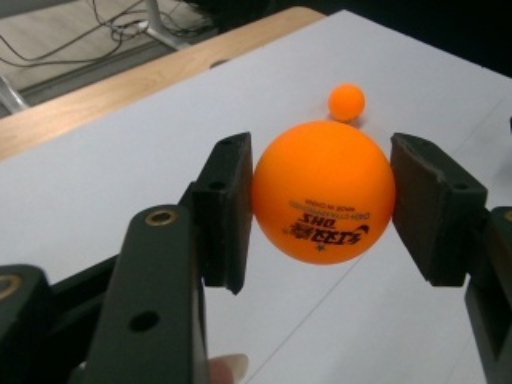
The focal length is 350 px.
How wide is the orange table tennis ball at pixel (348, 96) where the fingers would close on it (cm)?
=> 4.0 cm.
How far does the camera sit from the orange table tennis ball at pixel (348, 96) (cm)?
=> 36.2 cm.
